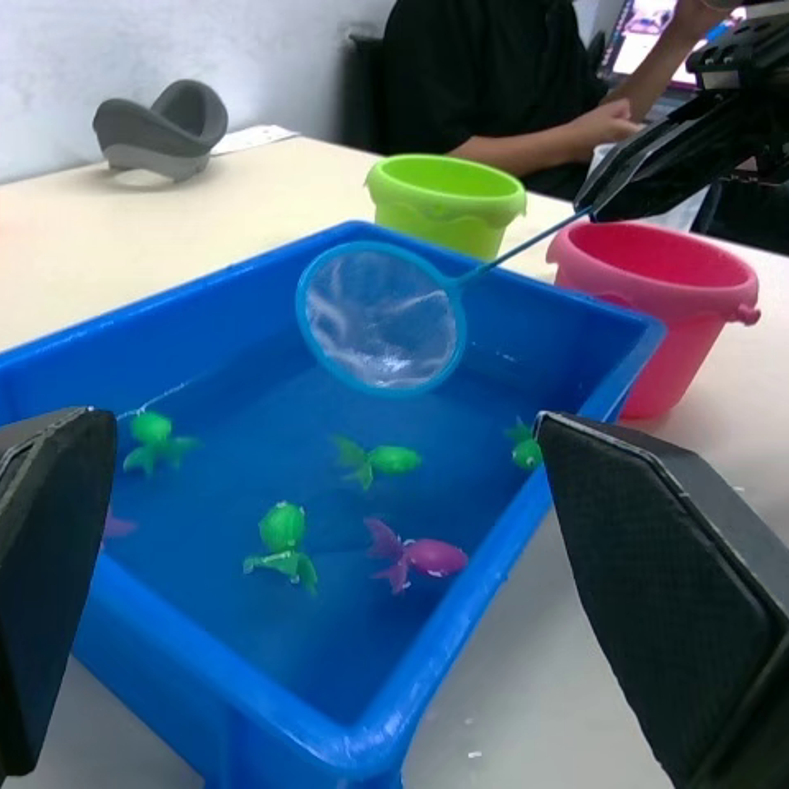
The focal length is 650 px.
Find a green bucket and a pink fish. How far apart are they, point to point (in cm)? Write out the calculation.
Green bucket: pixel (447, 201), depth ≈ 45.2 cm
Pink fish: pixel (433, 558), depth ≈ 26.2 cm
Gap across the image ≈ 20.7 cm
Depth gap = 45.2 − 26.2 = 19.0 cm
Total distance = √(gap across the image² + depth gap²) = √(20.7² + 19.0²) = 28.1 cm
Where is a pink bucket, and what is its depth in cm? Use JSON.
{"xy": [674, 286], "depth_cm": 32.7}
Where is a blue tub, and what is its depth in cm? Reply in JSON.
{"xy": [275, 686], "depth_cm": 14.2}
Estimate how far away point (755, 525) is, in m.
0.064
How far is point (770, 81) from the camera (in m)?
0.255
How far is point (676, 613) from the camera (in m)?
0.068
